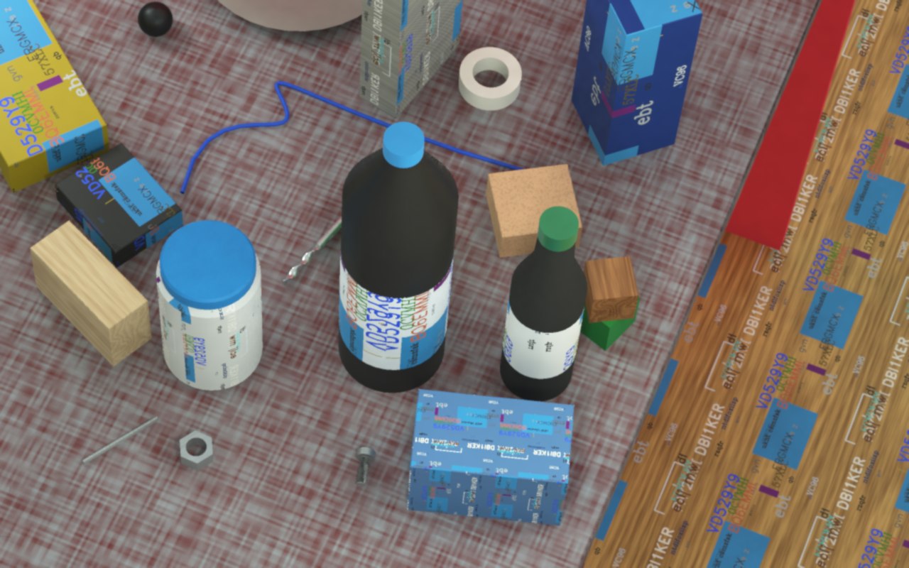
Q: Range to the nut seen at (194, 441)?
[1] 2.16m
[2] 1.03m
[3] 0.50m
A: 1
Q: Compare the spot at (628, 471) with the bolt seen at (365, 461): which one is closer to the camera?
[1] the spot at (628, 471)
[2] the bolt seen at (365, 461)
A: 2
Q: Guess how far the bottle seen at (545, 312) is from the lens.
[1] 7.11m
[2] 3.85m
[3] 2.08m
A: 3
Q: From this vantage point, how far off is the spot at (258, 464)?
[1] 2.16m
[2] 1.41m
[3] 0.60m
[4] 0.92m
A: 1
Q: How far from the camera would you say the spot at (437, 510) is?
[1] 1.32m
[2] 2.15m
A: 2
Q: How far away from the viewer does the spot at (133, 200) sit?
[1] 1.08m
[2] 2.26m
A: 2
